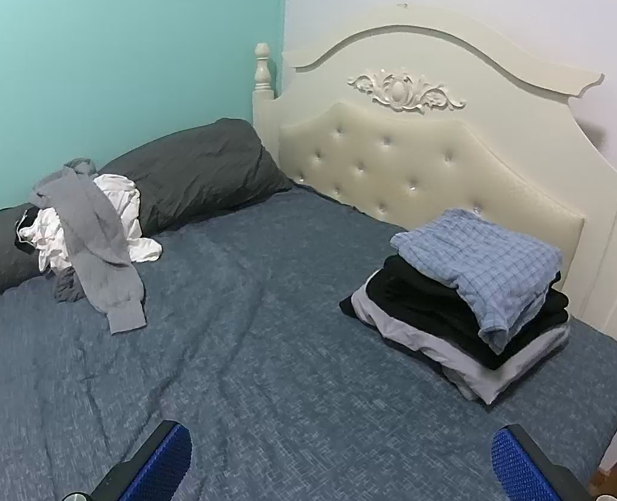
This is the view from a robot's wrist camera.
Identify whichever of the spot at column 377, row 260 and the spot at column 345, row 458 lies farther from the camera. The spot at column 377, row 260 is more distant.
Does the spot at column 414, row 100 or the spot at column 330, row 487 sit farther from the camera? the spot at column 414, row 100
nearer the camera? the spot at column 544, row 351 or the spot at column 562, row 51 That's the spot at column 544, row 351.
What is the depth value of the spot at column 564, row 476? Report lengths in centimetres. About 6.4 centimetres from the camera.
